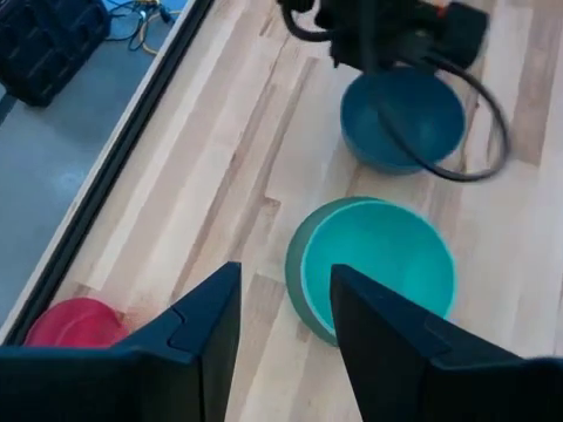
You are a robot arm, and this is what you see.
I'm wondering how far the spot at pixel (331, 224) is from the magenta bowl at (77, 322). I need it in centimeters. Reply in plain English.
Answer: approx 31.8 cm
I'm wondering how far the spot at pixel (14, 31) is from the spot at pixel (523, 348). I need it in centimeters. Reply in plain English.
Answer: approx 163.4 cm
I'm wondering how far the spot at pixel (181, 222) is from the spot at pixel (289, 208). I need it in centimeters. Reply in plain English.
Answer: approx 14.6 cm
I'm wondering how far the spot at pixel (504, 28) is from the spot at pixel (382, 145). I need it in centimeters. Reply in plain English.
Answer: approx 31.0 cm
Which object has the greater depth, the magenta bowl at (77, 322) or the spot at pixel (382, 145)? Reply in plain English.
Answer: The more distant is the spot at pixel (382, 145).
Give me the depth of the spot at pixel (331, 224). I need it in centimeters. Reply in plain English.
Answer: That's 44.4 cm.
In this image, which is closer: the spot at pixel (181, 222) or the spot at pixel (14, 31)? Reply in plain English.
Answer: The spot at pixel (181, 222) is in front.
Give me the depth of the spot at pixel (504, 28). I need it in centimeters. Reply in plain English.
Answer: About 62.9 cm from the camera.
